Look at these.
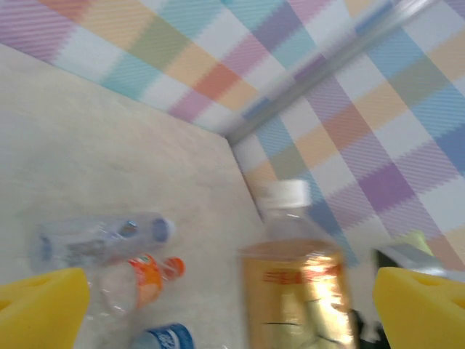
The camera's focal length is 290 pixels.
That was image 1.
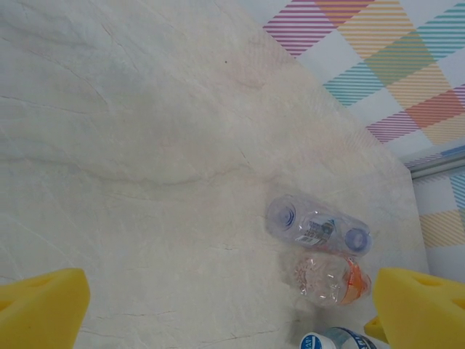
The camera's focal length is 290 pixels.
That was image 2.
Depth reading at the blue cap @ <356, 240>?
39.6 cm

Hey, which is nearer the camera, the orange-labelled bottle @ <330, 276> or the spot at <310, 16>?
The orange-labelled bottle @ <330, 276>

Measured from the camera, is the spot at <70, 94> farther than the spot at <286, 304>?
No

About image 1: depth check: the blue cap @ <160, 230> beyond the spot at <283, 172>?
No

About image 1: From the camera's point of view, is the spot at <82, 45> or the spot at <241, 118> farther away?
The spot at <241, 118>

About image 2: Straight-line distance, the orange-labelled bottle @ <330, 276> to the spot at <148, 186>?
20.6 cm

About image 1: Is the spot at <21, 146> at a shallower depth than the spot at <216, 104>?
Yes

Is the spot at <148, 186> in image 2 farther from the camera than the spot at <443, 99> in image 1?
No

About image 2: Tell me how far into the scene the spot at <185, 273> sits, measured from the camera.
24.8 cm

